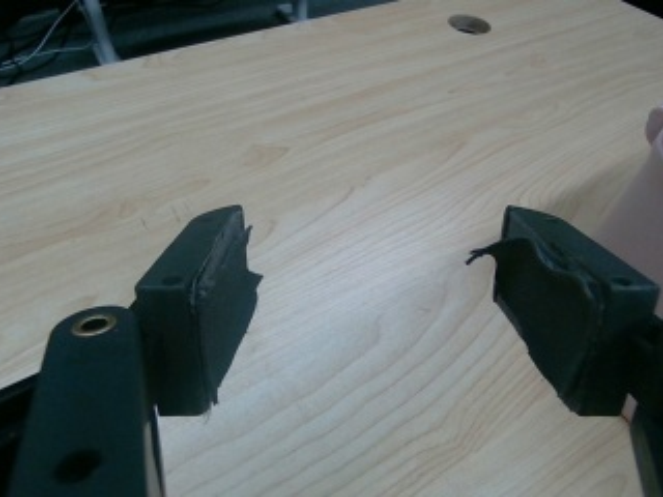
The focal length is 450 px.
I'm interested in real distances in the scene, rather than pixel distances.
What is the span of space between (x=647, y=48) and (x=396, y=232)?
435 millimetres

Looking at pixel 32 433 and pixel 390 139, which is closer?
pixel 32 433

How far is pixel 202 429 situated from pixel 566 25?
58.0 centimetres

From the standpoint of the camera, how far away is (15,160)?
0.323 m

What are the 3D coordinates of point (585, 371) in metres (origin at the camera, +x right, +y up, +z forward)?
(0.044, -0.021, 0.076)

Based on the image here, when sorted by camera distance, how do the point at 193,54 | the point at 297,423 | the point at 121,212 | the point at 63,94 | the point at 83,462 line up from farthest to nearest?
the point at 193,54 → the point at 63,94 → the point at 121,212 → the point at 297,423 → the point at 83,462

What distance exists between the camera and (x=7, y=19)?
1641 millimetres

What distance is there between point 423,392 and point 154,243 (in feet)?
0.604

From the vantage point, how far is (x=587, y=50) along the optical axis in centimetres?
48.9

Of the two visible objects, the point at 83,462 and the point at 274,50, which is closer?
the point at 83,462

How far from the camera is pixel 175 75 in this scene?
0.404m

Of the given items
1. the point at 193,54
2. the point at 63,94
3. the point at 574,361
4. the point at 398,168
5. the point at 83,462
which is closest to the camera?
the point at 83,462

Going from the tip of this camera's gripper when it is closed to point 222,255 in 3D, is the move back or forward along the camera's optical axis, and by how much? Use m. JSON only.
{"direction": "back", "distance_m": 0.024}

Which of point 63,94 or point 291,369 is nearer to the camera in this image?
point 291,369

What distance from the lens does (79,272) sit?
267mm

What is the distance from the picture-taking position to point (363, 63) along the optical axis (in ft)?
1.445

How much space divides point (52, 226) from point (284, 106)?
20.0 cm

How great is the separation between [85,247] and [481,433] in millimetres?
250

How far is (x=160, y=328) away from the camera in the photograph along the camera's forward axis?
7.6cm

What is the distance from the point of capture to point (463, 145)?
0.366 meters

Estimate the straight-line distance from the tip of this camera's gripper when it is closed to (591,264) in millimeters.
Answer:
49

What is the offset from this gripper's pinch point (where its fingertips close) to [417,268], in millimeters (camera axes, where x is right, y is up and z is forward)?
(43, -5, 170)

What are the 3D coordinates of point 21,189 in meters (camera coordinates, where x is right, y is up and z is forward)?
(-0.209, 0.040, 0.306)

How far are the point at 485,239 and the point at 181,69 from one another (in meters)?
0.308

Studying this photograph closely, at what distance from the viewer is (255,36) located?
0.460m

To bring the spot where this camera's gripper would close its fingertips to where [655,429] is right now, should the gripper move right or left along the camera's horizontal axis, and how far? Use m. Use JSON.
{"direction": "right", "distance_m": 0.038}

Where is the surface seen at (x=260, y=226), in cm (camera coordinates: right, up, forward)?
(-4.7, 1.4, 29.8)
